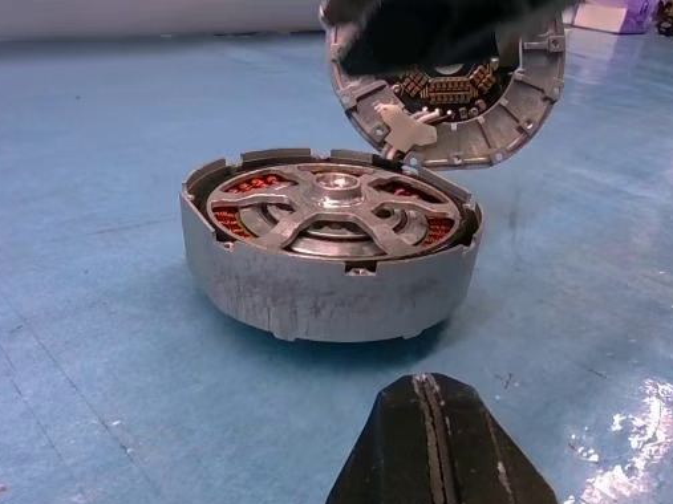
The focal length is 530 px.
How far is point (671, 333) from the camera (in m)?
0.180
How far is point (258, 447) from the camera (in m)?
0.123
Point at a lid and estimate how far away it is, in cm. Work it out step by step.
Location: (459, 116)
Edges: (340, 99), (562, 89)
Apparent size = sqrt((562 - 340)^2 + (99 - 89)^2) = 222 px
Physical size: about 8.1 cm
Distance from the camera = focal length * physical size / apparent size = 530 * 8.1 / 222 = 19.3 cm
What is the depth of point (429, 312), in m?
0.149
